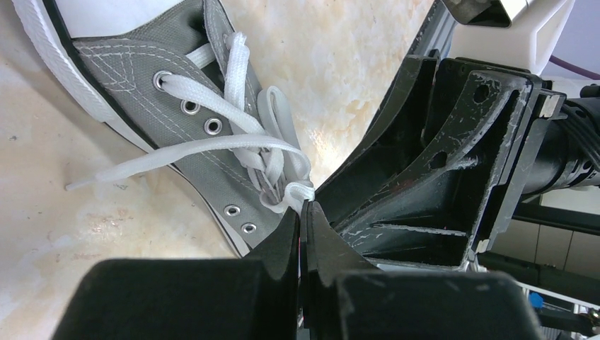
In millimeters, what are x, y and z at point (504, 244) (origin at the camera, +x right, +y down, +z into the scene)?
(2893, 1083, 4401)

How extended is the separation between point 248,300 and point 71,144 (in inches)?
6.29

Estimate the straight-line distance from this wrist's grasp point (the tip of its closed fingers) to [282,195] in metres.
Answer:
0.024

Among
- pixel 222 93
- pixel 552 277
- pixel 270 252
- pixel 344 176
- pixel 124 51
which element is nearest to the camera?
pixel 270 252

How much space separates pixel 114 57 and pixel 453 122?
0.476ft

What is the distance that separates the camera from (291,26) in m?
0.249

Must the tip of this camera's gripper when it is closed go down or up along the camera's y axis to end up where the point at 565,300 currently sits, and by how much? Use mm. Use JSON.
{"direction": "down", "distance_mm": 1301}

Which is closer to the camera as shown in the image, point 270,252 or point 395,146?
point 270,252

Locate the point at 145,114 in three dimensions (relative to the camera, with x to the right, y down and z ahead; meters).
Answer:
(-0.071, -0.025, 0.134)

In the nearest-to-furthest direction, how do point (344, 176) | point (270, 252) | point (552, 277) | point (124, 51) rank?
point (270, 252)
point (124, 51)
point (344, 176)
point (552, 277)

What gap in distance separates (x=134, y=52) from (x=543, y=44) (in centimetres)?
18.0

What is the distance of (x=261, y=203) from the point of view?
0.583 feet

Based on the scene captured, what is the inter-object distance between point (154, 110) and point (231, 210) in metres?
0.070

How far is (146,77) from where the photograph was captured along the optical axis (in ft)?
0.422

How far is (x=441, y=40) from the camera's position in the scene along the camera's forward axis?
521 millimetres

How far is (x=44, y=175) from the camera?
14.0cm

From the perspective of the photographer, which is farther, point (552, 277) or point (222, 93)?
point (552, 277)

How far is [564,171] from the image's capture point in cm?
16.5

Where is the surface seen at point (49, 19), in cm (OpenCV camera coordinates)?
(-9.4, -5.5, 11.1)

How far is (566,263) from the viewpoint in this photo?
383.9 cm

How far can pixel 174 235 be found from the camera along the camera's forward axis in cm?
19.4

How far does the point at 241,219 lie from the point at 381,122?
0.103 m

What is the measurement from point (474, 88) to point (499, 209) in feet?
0.207

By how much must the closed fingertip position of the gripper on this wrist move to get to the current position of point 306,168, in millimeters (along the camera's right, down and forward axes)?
(1, -20, 15)

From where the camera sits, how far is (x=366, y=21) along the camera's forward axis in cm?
33.7

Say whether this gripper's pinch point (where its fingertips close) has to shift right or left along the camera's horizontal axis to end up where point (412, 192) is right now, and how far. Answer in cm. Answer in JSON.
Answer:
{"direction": "right", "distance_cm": 5.2}

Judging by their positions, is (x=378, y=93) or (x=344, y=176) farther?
(x=378, y=93)
